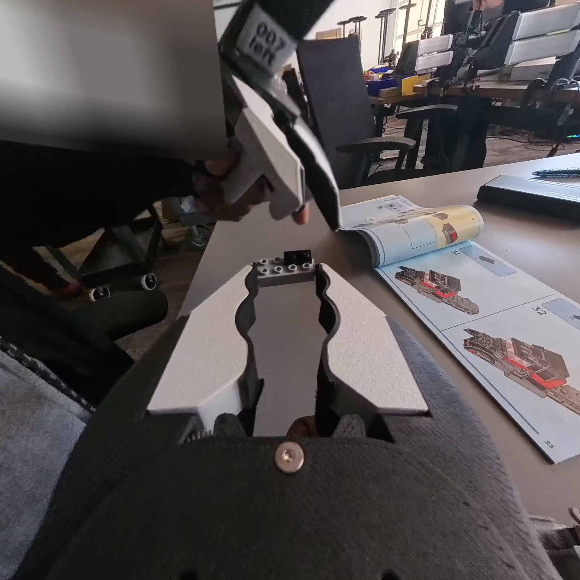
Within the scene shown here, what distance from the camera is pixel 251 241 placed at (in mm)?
369

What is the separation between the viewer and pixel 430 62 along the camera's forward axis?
48.89 inches

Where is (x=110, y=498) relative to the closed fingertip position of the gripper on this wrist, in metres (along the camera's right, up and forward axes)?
(-0.031, -0.053, -0.108)

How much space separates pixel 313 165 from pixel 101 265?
192.1cm

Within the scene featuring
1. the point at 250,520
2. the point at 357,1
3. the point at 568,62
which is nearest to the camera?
the point at 250,520

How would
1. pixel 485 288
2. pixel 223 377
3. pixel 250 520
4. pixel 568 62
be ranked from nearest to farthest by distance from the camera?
1. pixel 250 520
2. pixel 223 377
3. pixel 485 288
4. pixel 568 62

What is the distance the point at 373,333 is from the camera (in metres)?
0.09

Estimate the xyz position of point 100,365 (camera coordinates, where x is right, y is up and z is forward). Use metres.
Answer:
(-0.201, -0.080, 0.258)

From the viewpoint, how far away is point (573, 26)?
0.74 meters

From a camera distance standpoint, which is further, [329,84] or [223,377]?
[329,84]

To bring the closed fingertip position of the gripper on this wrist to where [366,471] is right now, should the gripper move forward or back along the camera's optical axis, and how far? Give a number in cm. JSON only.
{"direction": "back", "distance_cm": 10.4}

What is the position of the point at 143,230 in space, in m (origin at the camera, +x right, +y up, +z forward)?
(-1.265, 0.508, 2.095)

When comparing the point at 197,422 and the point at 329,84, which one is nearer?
the point at 197,422

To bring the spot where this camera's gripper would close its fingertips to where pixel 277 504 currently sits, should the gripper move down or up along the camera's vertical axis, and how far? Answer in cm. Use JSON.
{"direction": "down", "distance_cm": 5.4}

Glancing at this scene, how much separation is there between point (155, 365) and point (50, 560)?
0.04 metres

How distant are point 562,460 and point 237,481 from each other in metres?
0.19

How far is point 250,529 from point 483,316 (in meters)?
0.24

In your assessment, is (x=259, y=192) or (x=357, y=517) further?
(x=259, y=192)

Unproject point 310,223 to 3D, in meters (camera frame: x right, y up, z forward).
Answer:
(0.032, 0.104, 0.383)

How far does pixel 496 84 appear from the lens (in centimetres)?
107.7

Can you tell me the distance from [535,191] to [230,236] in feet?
1.38

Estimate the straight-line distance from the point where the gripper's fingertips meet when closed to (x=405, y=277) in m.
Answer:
0.17

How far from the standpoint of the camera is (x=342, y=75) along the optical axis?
0.97 metres

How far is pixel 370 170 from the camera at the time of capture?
293.8 centimetres

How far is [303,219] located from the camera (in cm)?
21.3

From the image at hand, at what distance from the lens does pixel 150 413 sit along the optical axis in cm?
6.2

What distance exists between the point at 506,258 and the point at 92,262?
6.902ft
